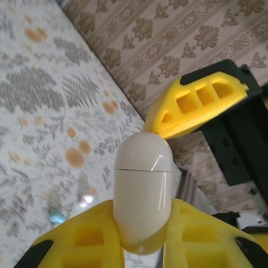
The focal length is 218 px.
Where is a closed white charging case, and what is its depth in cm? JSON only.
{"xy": [143, 190], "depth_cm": 6.9}
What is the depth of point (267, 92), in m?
0.14
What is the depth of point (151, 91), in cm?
72.4
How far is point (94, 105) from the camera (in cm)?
53.5
